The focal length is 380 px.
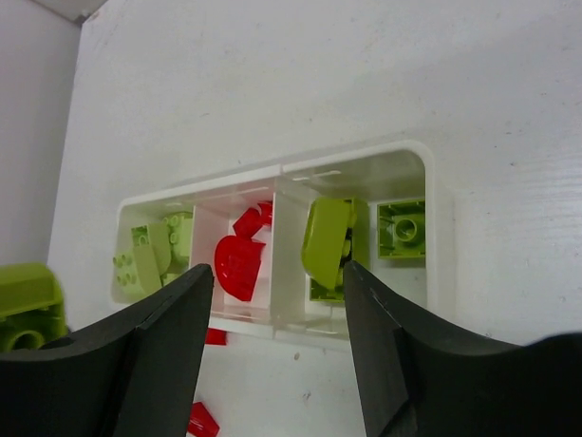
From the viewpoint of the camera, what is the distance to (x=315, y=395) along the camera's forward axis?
250 mm

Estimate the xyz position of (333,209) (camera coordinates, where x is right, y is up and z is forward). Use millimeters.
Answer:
(24, 5, 211)

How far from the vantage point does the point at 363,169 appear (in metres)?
0.201

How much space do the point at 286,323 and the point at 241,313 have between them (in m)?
0.049

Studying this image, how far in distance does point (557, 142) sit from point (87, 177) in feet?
1.859

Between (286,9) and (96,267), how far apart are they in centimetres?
38.7

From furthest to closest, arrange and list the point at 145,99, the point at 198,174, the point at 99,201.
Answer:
the point at 99,201 > the point at 145,99 > the point at 198,174

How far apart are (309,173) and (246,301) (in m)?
0.127

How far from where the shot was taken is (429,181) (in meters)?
0.163

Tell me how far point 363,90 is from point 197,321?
204mm

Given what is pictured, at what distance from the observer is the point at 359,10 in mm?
277

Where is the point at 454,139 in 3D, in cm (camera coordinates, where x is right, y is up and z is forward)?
(9.5, 4.6, 21.9)

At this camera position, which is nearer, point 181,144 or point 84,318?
point 181,144

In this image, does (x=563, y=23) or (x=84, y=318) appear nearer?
(x=563, y=23)

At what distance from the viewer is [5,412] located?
47 mm

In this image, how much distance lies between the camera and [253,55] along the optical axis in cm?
34.8

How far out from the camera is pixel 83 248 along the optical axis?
52.3cm

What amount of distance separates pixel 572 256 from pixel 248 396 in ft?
0.769

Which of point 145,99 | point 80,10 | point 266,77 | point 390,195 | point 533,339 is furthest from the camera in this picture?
point 80,10

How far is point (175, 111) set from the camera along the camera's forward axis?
419mm

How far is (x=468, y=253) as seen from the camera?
204 mm

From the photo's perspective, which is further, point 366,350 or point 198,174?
point 198,174

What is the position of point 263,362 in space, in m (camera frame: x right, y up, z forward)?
(-0.021, -0.110, 0.284)
